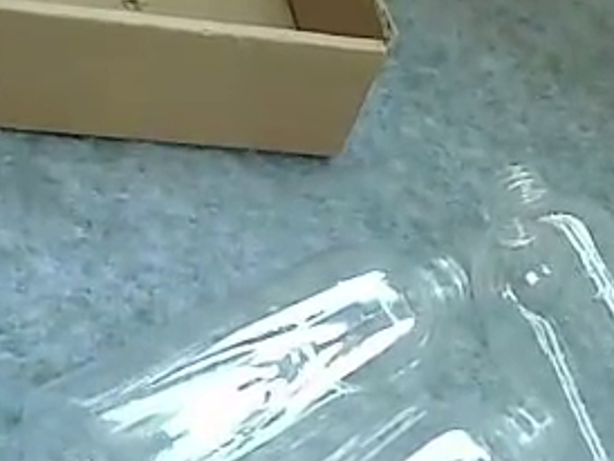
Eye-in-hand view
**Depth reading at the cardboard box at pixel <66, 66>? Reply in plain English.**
As far as I can tell, the cardboard box at pixel <66, 66> is 0.26 m from the camera.

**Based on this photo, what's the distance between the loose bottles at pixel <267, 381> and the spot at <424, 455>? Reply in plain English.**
The vector from the loose bottles at pixel <267, 381> to the spot at <424, 455> has a length of 0.04 m.

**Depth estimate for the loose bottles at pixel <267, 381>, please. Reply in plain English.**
From the lens, the loose bottles at pixel <267, 381> are about 0.24 m away.

